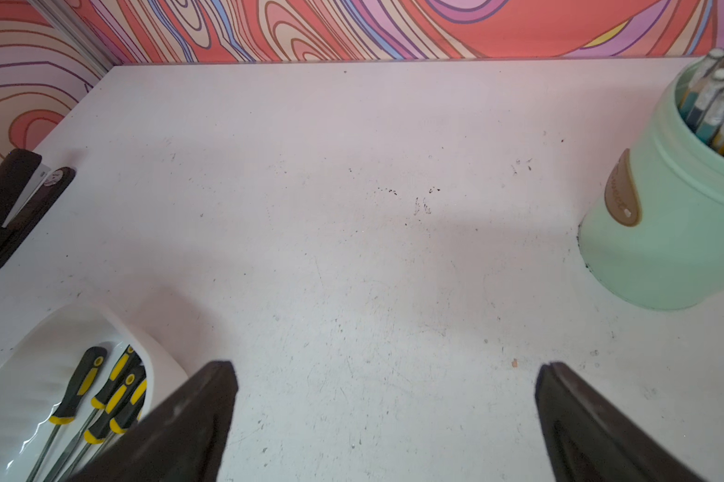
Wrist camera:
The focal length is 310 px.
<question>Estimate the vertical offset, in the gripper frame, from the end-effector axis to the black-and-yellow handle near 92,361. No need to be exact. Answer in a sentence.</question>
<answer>The up/down move of the end effector in its own frame that lines it up with the black-and-yellow handle near 92,361 is 19 cm down.</answer>
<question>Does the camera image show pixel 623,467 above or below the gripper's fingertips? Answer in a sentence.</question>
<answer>In the camera image, pixel 623,467 is below the gripper's fingertips.</answer>
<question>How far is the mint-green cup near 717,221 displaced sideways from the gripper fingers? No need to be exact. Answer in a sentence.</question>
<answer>Measured left/right from the fingertips, the mint-green cup near 717,221 sits 18 cm to the right.</answer>
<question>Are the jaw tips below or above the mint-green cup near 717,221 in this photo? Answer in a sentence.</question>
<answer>In the photo, the jaw tips are below the mint-green cup near 717,221.</answer>
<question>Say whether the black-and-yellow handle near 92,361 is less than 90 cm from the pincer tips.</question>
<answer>yes</answer>
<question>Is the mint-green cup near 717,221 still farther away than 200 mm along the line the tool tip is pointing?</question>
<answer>no</answer>
